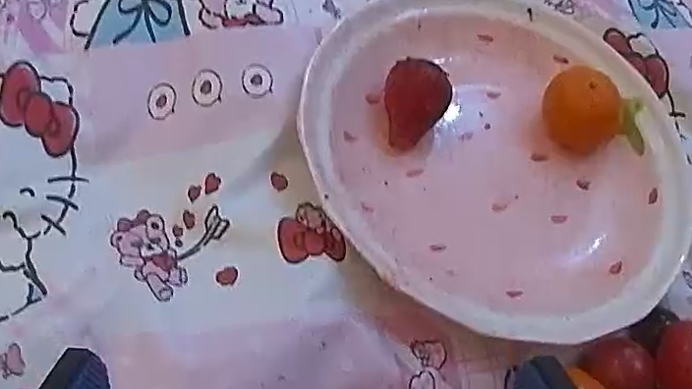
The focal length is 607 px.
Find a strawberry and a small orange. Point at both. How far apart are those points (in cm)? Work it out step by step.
Strawberry: pixel (413, 97), depth ≈ 27.0 cm
Small orange: pixel (581, 108), depth ≈ 27.4 cm
Offset across the image ≈ 8.6 cm
Depth offset = 27.4 − 27.0 = 0.4 cm
Distance = √(offset across the image² + depth offset²) = √(8.6² + 0.4²) = 8.6 cm
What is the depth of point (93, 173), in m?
0.26
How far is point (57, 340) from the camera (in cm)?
19.7
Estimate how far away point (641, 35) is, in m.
0.31
